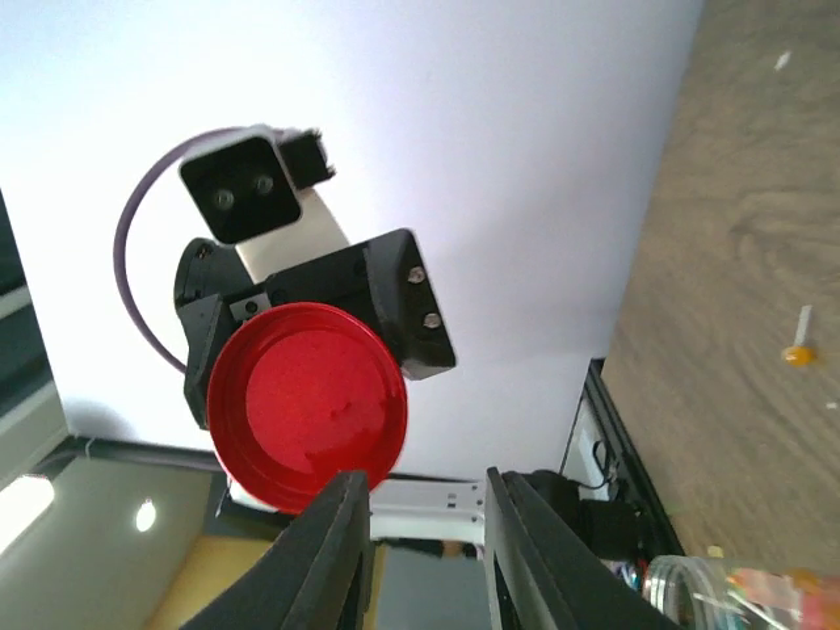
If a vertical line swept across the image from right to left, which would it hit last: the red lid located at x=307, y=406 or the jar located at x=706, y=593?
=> The red lid
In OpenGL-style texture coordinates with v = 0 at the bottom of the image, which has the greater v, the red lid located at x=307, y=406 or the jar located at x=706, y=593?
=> The red lid
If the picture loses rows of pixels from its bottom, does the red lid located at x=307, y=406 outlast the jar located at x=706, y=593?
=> Yes
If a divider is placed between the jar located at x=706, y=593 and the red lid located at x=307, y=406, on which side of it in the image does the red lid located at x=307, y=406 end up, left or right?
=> Left
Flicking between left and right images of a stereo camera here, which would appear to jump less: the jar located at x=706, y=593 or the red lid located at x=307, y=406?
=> The jar
